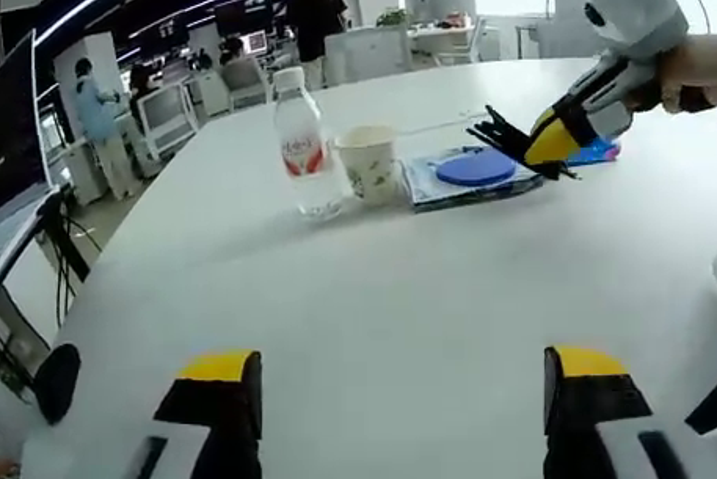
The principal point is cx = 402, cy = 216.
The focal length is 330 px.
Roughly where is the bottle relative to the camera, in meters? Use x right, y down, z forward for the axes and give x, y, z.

(-0.102, -0.054, 0.338)

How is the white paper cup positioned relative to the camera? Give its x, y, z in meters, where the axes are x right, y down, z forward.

(-0.039, -0.060, 0.352)

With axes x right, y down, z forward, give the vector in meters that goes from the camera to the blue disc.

(0.106, -0.052, 0.420)

